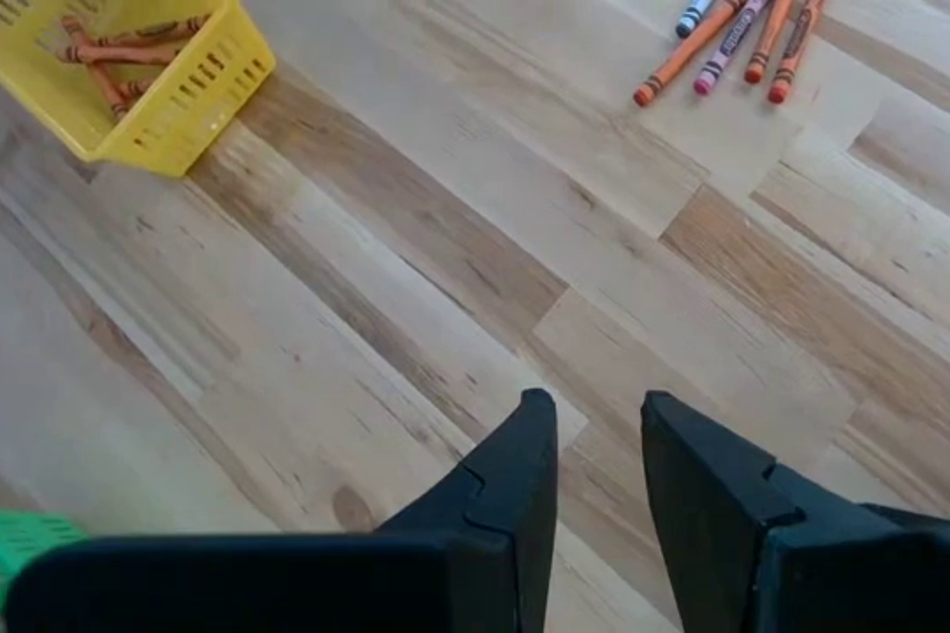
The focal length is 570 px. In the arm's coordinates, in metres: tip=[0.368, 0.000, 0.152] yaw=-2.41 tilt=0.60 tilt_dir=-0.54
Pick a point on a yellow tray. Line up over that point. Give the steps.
Yellow tray: at (211, 78)
Spot straight below the gripper: (647, 428)
Offset right in the picture ≈ -0.219 m
Offset up in the picture ≈ 0.182 m
Picture right, in the arm's axes = (cos(yaw), sin(yaw)) = (cos(-2.41), sin(-2.41)) = (-0.744, -0.668)
Picture up, in the arm's axes = (-sin(yaw), cos(yaw)) = (0.668, -0.744)
Move = offset right × picture right + offset up × picture up = -0.219 × (-0.744, -0.668) + 0.182 × (0.668, -0.744) = (0.285, 0.011) m
Goal = tip + move = (0.368, 0.000) + (0.285, 0.011) = (0.653, 0.011) m
Length of the move = √(0.285² + 0.011²) = 0.285 m
Lined up to begin with (within 0.02 m)? 0.285 ≥ 0.02, so no
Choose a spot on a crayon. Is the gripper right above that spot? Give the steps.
Crayon: at (711, 71)
Spot straight below the gripper: (647, 428)
Offset right in the picture ≈ 0.039 m
Offset up in the picture ≈ 0.176 m
Picture right, in the arm's axes = (cos(yaw), sin(yaw)) = (cos(-2.41), sin(-2.41)) = (-0.744, -0.668)
Picture up, in the arm's axes = (-sin(yaw), cos(yaw)) = (0.668, -0.744)
Move = offset right × picture right + offset up × picture up = 0.039 × (-0.744, -0.668) + 0.176 × (0.668, -0.744) = (0.089, -0.157) m
Goal = tip + move = (0.368, 0.000) + (0.089, -0.157) = (0.457, -0.157) m
Length of the move = √(0.089² + (-0.157)²) = 0.180 m
Lined up (within 0.02 m)? 0.180 ≥ 0.02, so no
